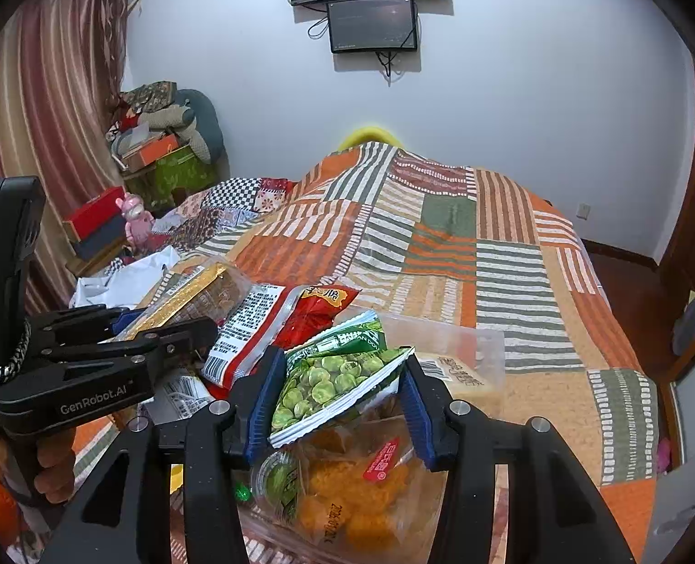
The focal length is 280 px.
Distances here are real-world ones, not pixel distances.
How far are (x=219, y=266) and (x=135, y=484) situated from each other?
148mm

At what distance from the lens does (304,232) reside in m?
0.464

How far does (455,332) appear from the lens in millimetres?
177

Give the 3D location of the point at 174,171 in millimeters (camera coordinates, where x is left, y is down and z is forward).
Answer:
(915, -598, 1222)

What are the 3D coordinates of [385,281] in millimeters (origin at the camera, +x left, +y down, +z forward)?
(-54, 0, 404)

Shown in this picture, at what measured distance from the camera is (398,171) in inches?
21.99

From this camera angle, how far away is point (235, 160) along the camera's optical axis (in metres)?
1.539

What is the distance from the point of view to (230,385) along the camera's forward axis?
0.136 metres

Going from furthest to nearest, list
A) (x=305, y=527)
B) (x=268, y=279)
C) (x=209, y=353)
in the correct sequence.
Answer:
(x=268, y=279)
(x=209, y=353)
(x=305, y=527)

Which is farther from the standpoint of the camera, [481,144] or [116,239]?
[481,144]

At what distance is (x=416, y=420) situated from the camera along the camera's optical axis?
8.0 cm

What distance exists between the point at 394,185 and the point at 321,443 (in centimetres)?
49.9

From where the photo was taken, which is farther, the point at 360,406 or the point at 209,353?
the point at 209,353

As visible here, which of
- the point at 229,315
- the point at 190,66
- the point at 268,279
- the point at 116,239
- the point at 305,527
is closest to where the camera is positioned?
the point at 305,527

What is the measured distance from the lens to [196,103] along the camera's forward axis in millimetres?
1222

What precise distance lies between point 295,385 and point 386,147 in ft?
2.103

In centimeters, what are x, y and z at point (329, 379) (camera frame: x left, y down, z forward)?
(0.6, 3.5, 9.6)

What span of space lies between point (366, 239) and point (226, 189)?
2.360 feet

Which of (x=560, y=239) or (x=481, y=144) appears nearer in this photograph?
(x=560, y=239)

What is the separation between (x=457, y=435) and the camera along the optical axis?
0.067m

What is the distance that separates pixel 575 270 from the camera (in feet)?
1.179

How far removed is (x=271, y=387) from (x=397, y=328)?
0.112m

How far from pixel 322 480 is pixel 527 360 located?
24.2 centimetres
